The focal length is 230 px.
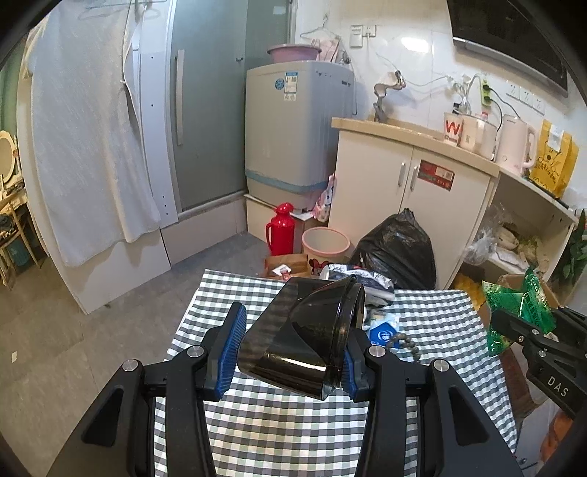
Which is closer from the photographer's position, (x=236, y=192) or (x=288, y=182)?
(x=288, y=182)

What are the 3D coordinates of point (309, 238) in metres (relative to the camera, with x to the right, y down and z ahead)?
(0.126, -0.065, 1.132)

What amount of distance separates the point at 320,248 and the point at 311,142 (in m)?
0.529

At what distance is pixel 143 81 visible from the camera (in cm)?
64.6

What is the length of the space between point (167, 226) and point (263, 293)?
0.970 metres

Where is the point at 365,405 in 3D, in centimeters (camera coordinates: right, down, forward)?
(10.6, 20.1, 23.3)

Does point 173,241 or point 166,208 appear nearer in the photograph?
point 166,208

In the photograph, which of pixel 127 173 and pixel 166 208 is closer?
pixel 127 173

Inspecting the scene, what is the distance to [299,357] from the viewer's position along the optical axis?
0.282 ft

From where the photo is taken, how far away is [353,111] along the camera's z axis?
42.46 inches

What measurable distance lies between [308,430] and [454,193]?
0.888 m

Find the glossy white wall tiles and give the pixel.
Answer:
(415, 44)

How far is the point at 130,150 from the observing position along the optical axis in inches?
29.01

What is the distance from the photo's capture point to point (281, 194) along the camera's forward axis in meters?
1.170

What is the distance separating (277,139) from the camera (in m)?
1.032

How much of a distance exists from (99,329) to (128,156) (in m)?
0.851

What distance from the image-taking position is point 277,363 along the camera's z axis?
88mm

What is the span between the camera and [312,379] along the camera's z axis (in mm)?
81
